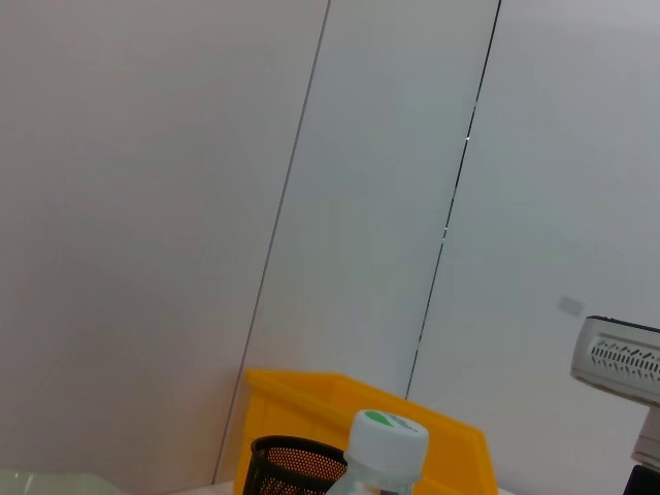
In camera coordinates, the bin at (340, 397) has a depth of 0.69 metres.
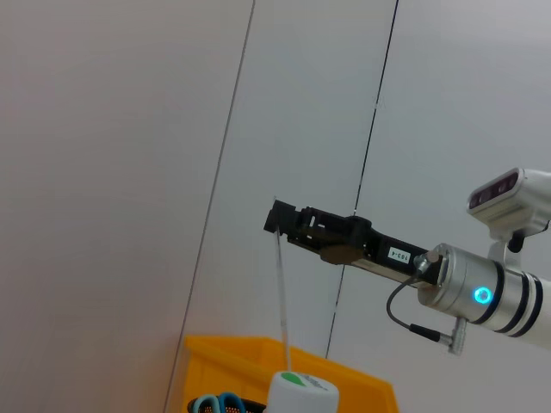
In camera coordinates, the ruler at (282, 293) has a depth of 0.79 metres.
